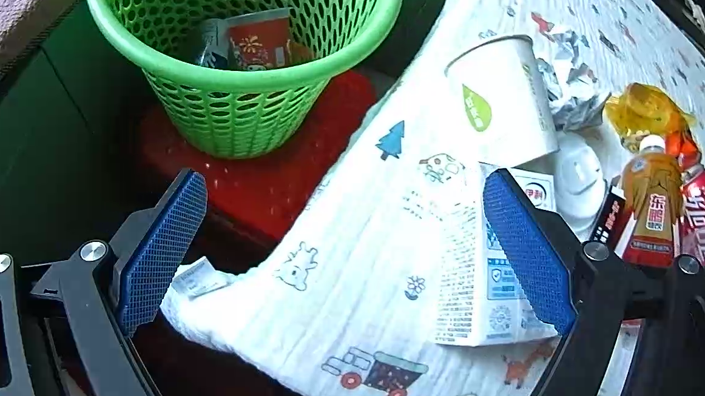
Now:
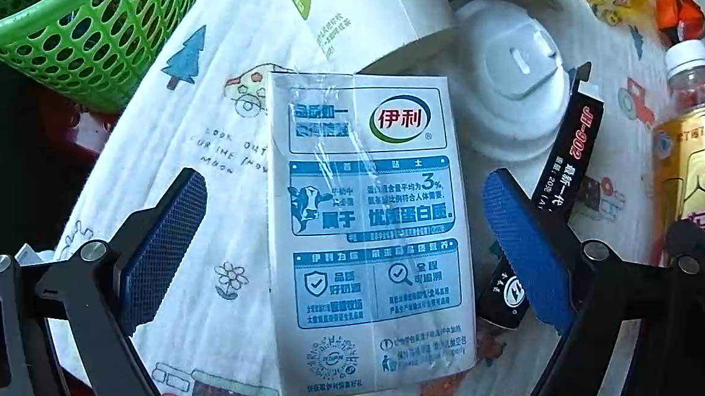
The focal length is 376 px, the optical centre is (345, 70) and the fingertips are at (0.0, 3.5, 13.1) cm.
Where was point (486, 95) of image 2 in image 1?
[560, 189]
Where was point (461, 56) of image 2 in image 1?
[549, 163]
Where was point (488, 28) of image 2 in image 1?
[565, 149]
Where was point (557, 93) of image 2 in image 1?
[597, 193]
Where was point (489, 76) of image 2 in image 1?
[563, 178]
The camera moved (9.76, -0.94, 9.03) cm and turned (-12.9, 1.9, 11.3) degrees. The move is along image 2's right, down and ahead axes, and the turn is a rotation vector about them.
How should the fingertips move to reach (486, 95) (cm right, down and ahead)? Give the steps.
Match in image 1: (560, 189)
Lens distortion: too large to triangulate
Depth ≈ 16.3 cm
Right of the camera ≈ 6.4 cm
Down from the camera ≈ 1.2 cm
From the fingertips = (right, down, depth) - fingertips = (6.4, 1.2, 16.3) - (0.0, 3.5, 13.1) = (6.4, -2.3, 3.2) cm
Between the fingers? no
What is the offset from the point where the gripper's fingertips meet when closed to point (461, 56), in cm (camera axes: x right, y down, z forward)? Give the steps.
Match in image 1: (549, 163)
Lens distortion: too large to triangulate
Depth ≈ 16.8 cm
Right of the camera = (x - centre x) × depth / focal length = (461 - 345) × 16.8 / 376 = 5.2 cm
Down from the camera = (y - centre y) × depth / focal length = (56 - 70) × 16.8 / 376 = -0.6 cm
From the fingertips = (right, down, depth) - fingertips = (5.2, -0.6, 16.8) - (0.0, 3.5, 13.1) = (5.2, -4.1, 3.7) cm
Between the fingers? no
